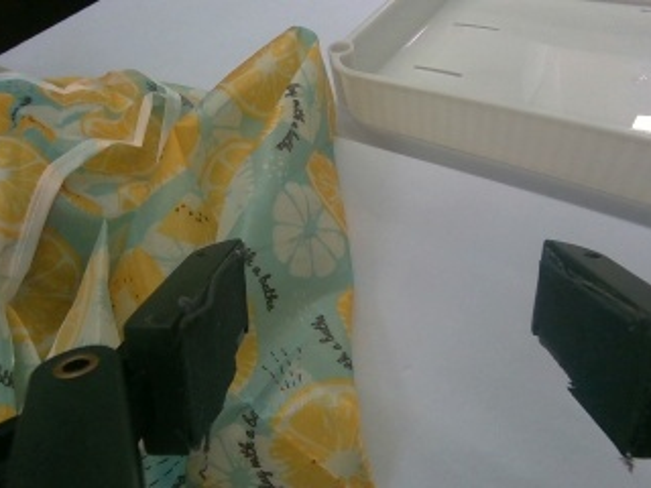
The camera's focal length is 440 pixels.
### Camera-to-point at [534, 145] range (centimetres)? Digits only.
20.9

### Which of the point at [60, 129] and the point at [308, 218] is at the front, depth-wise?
point at [308, 218]

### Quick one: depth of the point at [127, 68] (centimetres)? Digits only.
38.1

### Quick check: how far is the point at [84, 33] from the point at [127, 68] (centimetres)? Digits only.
10.6

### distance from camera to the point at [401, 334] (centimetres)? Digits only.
18.8

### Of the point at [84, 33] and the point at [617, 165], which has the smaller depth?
point at [617, 165]

